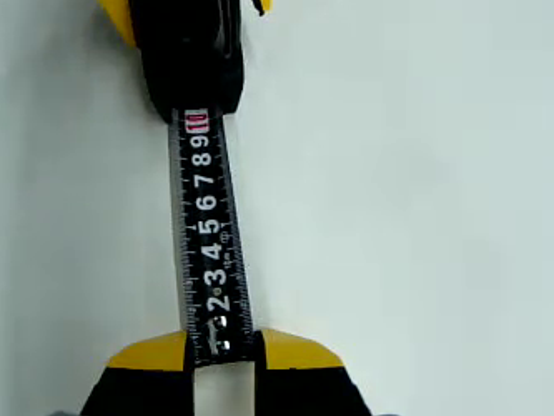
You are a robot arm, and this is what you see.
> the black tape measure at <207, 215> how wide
2.4 cm
